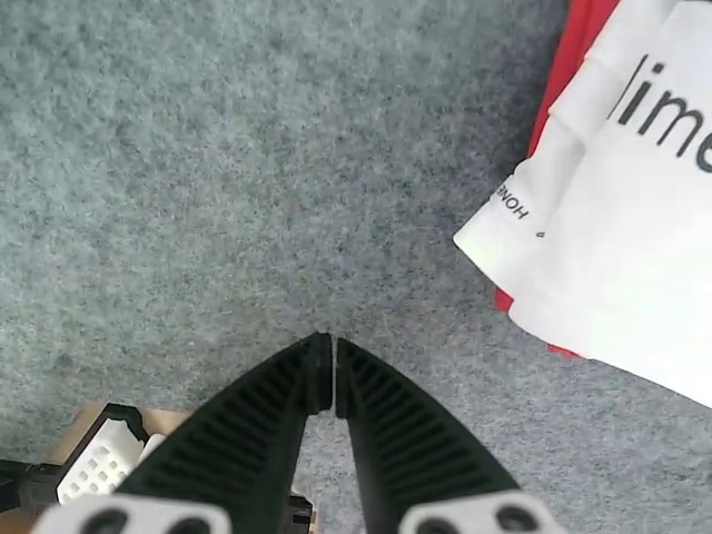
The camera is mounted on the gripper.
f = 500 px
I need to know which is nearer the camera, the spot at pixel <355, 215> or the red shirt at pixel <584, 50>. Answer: the red shirt at pixel <584, 50>
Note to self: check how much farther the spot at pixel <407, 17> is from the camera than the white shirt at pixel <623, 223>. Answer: 1.3 in
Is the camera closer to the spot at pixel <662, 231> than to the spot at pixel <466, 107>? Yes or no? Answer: yes
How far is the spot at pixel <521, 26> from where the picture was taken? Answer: 7.0 in
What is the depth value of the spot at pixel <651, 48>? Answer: 5.5 in
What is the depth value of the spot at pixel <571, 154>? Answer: 6.0 in
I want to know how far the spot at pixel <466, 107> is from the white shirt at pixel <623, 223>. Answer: 3.0 in
